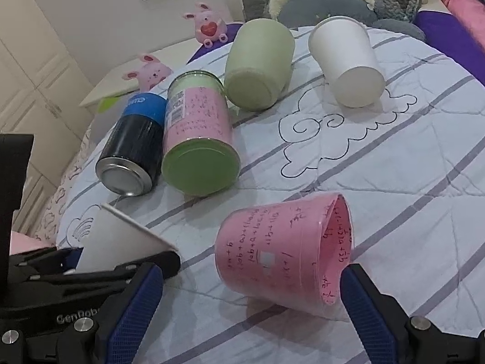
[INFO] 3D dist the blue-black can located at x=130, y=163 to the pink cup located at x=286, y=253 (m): 0.189
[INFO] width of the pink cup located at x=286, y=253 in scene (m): 0.056
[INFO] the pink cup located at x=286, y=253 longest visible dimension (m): 0.080
